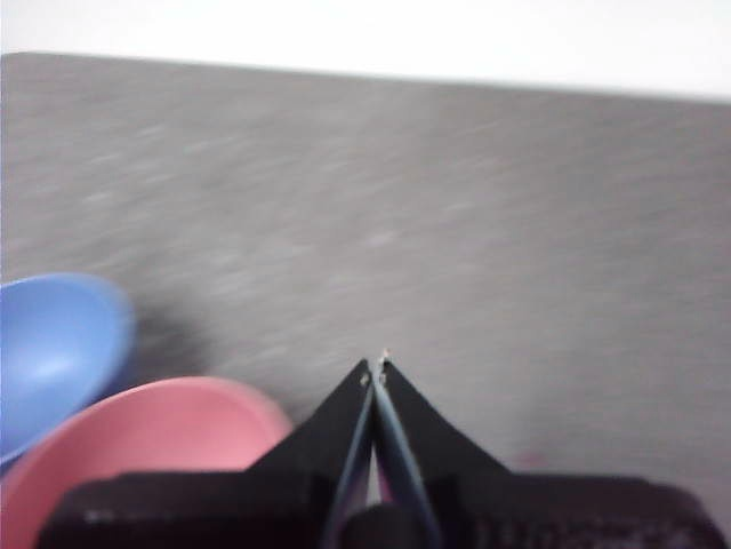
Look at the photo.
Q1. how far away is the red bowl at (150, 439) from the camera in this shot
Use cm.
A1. The depth is 31 cm.

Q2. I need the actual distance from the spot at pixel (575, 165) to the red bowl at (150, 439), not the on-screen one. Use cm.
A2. It's about 49 cm.

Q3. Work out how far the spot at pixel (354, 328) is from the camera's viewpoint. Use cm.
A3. Looks like 41 cm.

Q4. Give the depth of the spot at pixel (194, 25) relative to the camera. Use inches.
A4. Somewhere near 30 in.

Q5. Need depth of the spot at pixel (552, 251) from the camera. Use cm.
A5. That's 47 cm.

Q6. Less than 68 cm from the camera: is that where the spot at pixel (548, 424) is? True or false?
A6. true

